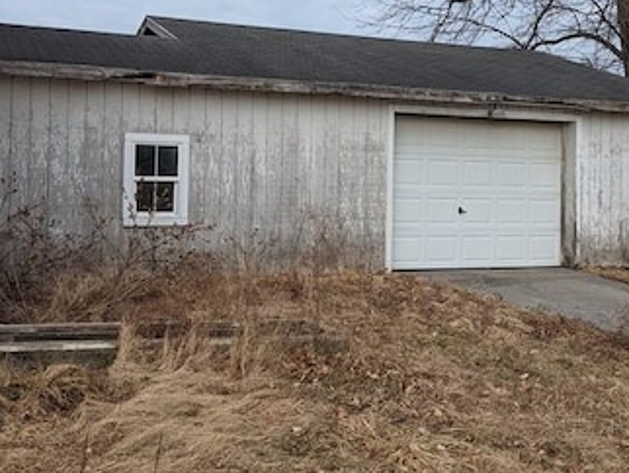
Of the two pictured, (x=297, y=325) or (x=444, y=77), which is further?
(x=444, y=77)

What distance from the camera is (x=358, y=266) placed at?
1032cm

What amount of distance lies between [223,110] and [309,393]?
4.80 meters

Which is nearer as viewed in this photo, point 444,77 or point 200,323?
point 200,323

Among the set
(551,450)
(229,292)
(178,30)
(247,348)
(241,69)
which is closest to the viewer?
(551,450)

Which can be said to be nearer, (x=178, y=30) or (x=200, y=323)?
(x=200, y=323)

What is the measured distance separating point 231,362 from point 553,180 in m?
7.25

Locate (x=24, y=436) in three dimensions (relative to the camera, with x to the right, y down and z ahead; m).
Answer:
(-1.60, 1.10, 4.65)

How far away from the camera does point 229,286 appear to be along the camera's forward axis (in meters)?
8.33

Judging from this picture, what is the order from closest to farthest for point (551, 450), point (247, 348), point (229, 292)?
point (551, 450) < point (247, 348) < point (229, 292)

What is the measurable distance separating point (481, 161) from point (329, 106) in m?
2.47

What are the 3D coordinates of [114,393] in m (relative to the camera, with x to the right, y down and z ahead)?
(-1.27, 0.99, 5.31)

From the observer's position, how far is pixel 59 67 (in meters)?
8.48

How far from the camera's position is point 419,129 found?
10791 millimetres

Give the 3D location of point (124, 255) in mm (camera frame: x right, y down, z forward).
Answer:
(-2086, 193, 9055)

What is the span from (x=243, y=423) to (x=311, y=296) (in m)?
3.34

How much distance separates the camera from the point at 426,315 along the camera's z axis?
25.7 ft

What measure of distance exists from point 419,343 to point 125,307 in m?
2.53

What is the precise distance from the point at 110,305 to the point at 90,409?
2348 mm

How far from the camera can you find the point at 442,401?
5513 millimetres

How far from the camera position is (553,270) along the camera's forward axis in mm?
11404

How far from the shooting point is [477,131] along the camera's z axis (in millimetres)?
11197

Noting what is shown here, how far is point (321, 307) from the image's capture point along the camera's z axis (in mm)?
7751
